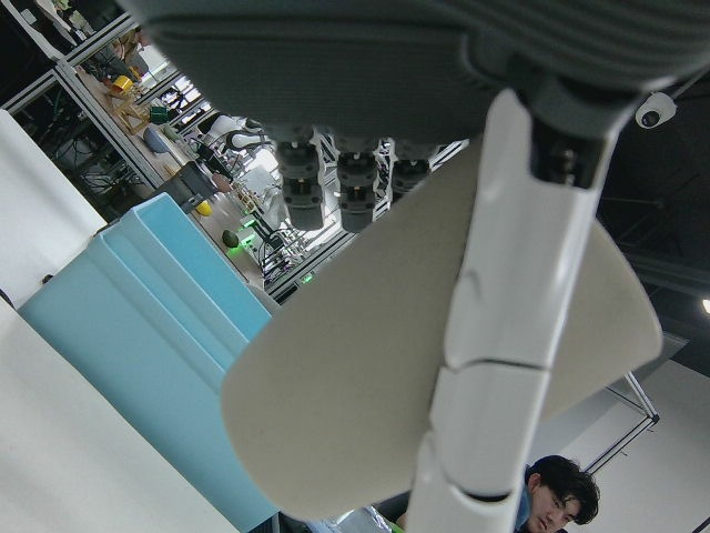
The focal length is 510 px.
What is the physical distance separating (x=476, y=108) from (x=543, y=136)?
0.018m

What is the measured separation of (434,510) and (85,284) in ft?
1.344

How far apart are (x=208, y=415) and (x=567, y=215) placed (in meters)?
0.447

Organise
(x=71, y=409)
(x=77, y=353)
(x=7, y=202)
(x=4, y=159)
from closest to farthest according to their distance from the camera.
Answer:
(x=71, y=409) → (x=77, y=353) → (x=7, y=202) → (x=4, y=159)

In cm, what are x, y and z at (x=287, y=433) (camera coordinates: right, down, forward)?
(-1.5, 3.7, 11.4)

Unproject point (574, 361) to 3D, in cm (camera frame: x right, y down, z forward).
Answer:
(4.3, 1.9, 10.2)

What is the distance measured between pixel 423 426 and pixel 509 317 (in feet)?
0.133

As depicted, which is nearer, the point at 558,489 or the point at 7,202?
the point at 7,202

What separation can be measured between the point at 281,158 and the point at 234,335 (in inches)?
12.37

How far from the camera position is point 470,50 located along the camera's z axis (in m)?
0.075

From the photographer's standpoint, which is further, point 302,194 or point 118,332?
point 118,332

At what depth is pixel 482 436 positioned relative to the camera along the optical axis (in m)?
0.084

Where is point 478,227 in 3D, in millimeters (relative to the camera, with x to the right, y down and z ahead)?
(19, -6, 81)

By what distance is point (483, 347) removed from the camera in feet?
0.269

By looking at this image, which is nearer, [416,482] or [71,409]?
[416,482]

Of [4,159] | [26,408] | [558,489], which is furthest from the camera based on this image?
[558,489]

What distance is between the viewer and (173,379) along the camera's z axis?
0.452 meters

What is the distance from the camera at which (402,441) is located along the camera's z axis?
0.110 m

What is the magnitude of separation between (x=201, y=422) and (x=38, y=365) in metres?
0.143

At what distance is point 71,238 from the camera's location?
0.843 metres

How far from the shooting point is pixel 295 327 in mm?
113

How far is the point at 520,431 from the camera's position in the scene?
0.084 metres

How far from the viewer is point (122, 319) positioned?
1.422 ft
